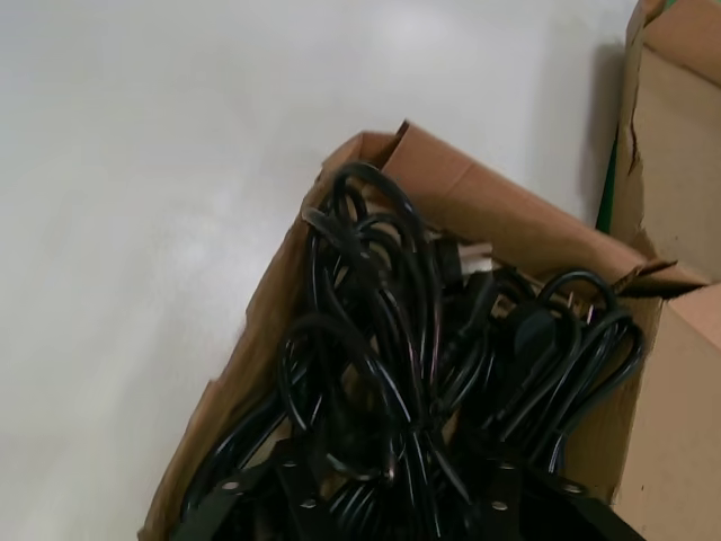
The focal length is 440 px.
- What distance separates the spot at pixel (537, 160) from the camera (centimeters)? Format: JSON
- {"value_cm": 34.0}
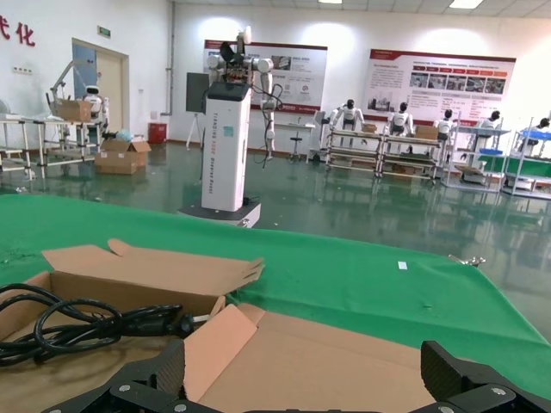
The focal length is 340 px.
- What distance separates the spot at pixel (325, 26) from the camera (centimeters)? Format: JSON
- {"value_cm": 614.8}
